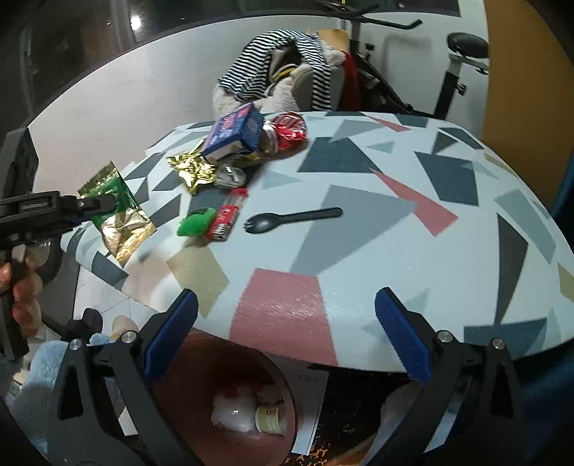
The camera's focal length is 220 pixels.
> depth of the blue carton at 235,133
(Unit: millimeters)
~266 millimeters
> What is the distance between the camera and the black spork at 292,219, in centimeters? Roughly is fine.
~23 centimeters
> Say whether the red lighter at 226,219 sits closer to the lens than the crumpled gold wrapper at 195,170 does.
Yes
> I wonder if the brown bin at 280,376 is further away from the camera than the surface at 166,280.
Yes
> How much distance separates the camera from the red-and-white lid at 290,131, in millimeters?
~351 millimeters
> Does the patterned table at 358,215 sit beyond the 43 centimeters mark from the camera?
No
